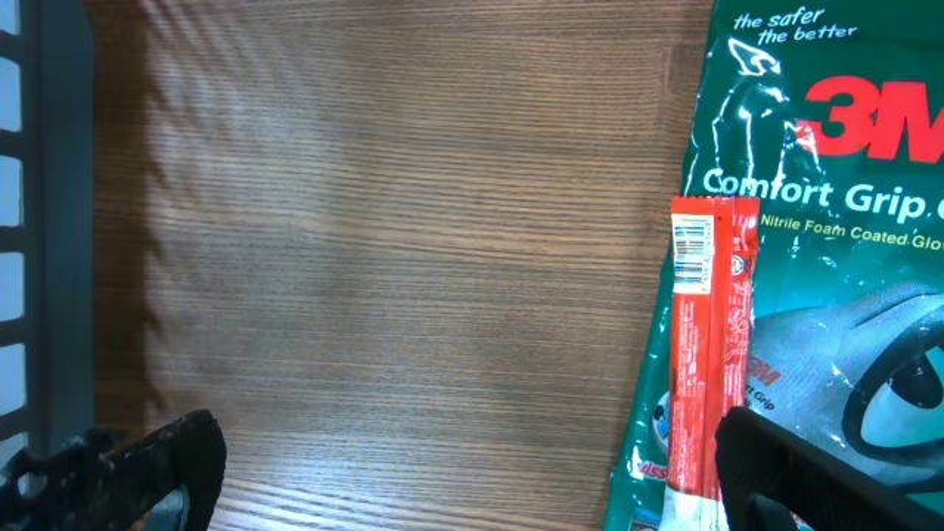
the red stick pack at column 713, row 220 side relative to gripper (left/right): Right
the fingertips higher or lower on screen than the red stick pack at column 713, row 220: Lower
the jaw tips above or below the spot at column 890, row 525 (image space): Above
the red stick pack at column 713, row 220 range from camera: 19 cm
